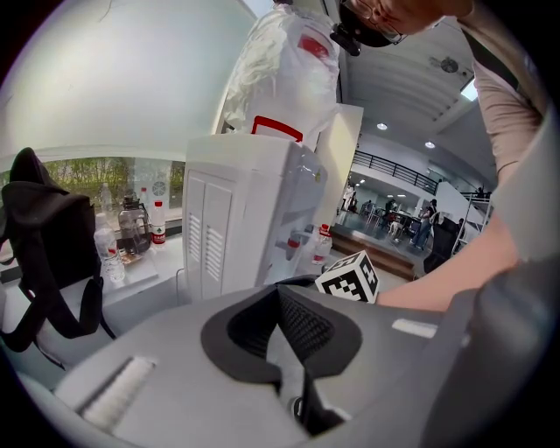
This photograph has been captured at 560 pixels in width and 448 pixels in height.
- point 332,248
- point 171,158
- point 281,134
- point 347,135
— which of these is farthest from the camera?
point 332,248

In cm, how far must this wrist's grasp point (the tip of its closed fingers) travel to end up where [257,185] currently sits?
12.9

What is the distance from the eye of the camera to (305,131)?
0.255 meters

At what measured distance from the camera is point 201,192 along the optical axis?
0.795 feet

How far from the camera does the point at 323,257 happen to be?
3.981ft

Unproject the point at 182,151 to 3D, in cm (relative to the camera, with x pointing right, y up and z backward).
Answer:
(-51.1, 38.0, -56.3)

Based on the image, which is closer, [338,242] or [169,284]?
[169,284]

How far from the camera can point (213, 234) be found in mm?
240

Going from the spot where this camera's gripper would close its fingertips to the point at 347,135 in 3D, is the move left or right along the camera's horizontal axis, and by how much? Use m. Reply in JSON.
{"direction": "right", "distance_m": 0.722}

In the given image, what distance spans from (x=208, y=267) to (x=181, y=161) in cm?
64.5

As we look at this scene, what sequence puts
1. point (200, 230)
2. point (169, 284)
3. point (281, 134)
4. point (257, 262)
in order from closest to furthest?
1. point (257, 262)
2. point (281, 134)
3. point (200, 230)
4. point (169, 284)

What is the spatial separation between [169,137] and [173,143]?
39mm

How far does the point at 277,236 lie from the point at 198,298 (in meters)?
0.350

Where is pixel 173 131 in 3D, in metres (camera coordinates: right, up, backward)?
(-0.516, 0.451, -0.471)

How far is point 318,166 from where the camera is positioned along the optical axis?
0.822 ft

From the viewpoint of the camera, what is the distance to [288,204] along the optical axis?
19.9cm

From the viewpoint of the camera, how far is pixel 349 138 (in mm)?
1140

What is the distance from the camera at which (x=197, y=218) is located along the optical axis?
264 mm

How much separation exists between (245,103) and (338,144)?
135.0cm

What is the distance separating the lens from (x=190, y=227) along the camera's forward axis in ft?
0.942

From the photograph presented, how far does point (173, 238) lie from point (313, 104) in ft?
2.650

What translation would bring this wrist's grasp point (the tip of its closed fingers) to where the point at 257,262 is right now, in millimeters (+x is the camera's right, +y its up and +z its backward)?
(-40, -10, -91)

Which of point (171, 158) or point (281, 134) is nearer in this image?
point (281, 134)

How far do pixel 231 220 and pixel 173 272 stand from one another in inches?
16.94

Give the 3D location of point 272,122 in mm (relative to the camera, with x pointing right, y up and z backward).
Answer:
(-11, 193, -219)

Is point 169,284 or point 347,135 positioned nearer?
point 169,284

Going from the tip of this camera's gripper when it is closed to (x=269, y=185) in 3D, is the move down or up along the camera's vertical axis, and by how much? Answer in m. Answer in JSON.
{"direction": "up", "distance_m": 0.101}
